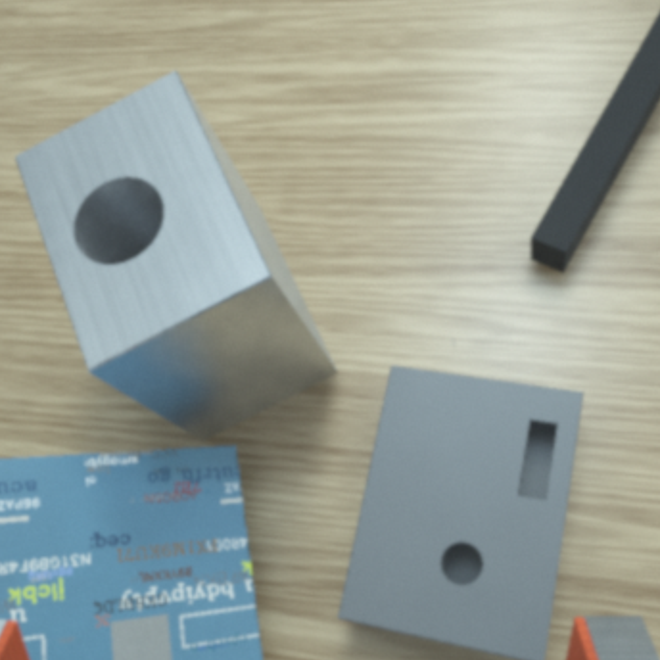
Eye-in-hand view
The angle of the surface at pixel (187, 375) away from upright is 0°.
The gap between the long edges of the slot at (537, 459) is 0.7 centimetres.
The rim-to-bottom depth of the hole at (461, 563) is 1.0 centimetres.
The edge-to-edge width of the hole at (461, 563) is 1.1 centimetres.
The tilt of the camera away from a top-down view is 26°.
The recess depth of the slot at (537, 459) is 1.0 centimetres.
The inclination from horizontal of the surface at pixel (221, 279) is 0°.
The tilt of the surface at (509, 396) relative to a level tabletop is 0°.
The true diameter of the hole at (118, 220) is 2.4 centimetres.
